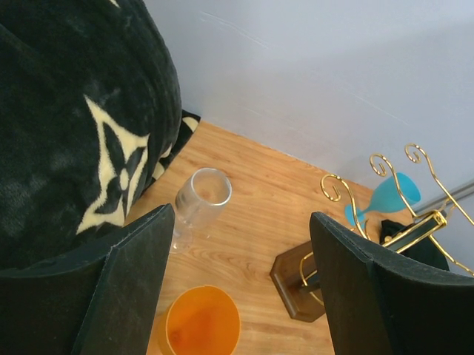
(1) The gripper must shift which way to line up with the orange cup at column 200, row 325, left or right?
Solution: From what I can see, left.
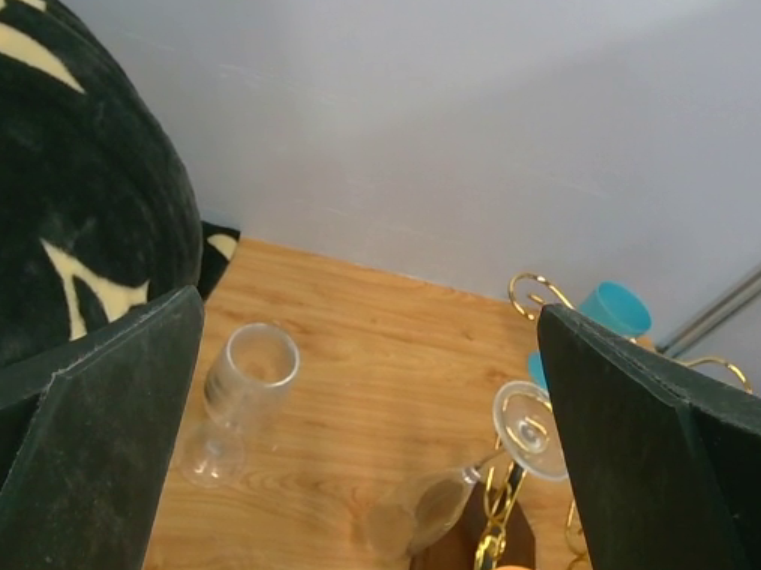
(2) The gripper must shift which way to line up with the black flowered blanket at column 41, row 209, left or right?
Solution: From what I can see, left.
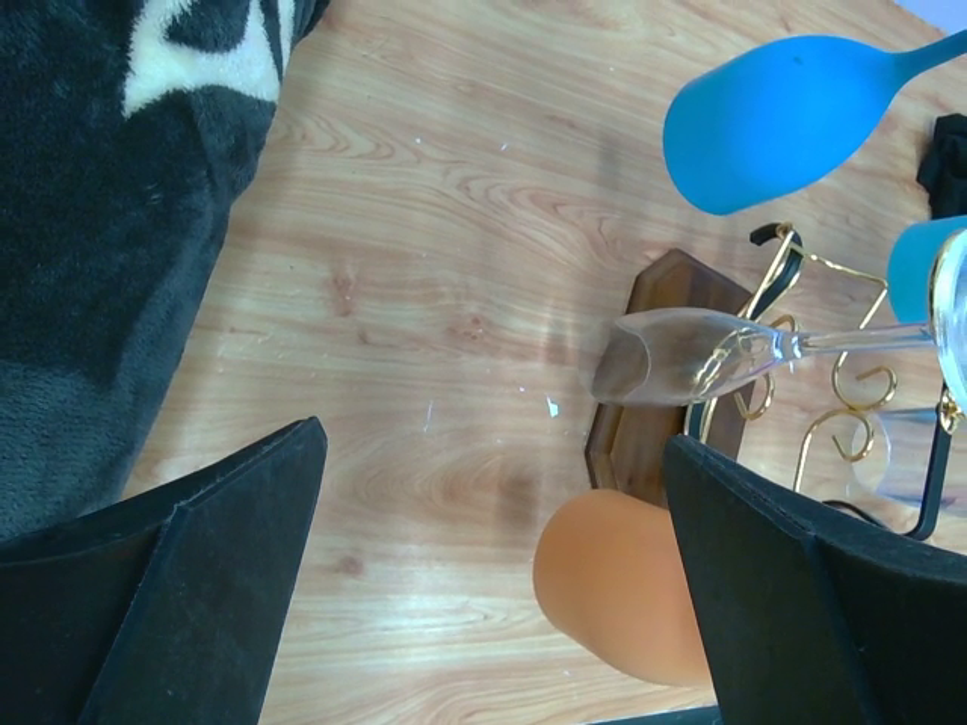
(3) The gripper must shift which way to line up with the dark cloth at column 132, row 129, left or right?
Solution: From what I can see, left.
